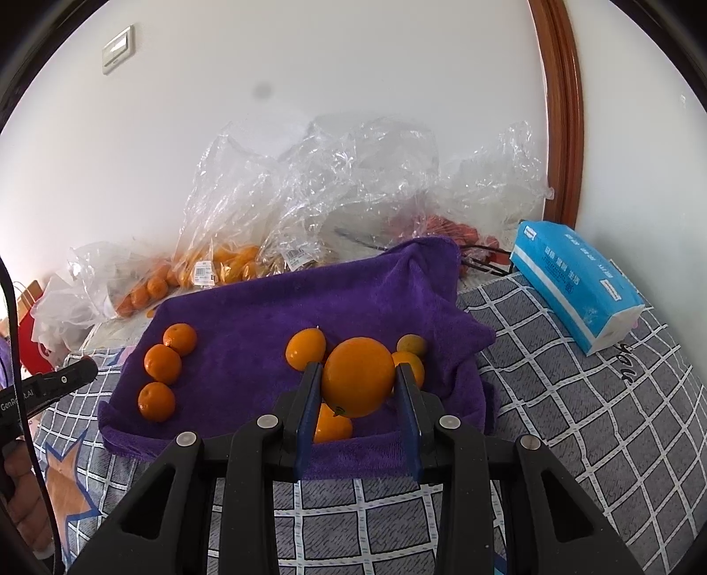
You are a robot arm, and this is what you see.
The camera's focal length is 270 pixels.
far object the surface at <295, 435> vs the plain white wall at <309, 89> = the plain white wall at <309, 89>
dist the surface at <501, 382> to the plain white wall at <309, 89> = 17.5 inches
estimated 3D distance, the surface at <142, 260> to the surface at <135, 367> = 8.8 inches
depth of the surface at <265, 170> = 13.3 inches
